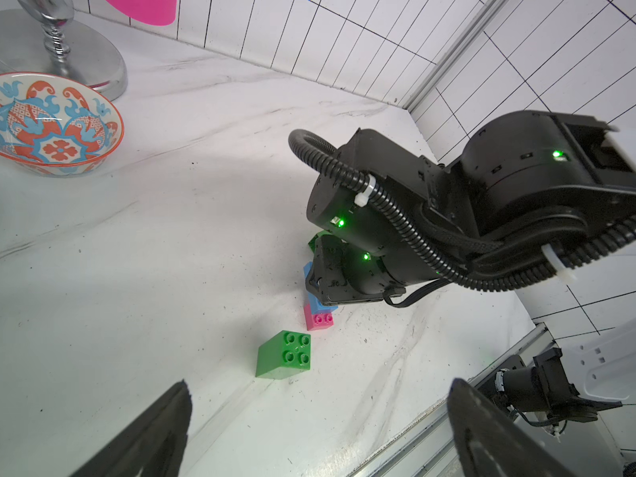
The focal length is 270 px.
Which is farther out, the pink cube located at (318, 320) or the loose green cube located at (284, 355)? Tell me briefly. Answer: That would be the pink cube.
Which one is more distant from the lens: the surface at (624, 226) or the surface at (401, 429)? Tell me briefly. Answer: The more distant is the surface at (401, 429).
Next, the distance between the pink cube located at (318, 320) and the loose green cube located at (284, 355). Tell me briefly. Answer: Around 10.4 cm, point to point.
